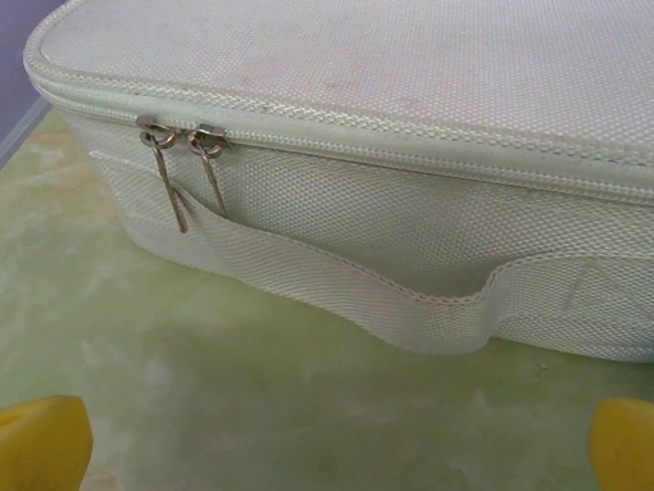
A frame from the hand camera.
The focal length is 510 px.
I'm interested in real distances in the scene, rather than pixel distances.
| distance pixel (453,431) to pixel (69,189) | 8.4 inches. |
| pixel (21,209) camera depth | 9.8 inches. |
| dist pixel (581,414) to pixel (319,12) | 6.2 inches. |
